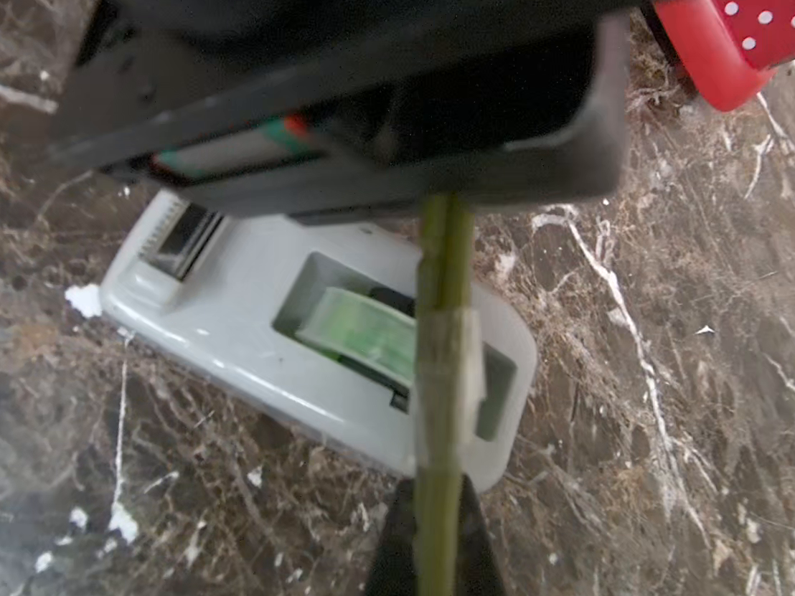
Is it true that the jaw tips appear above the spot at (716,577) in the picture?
yes

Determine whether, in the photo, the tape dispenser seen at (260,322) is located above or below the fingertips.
above

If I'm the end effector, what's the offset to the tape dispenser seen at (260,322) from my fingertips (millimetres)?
left by 44 millimetres, up by 15 millimetres, forward by 35 millimetres

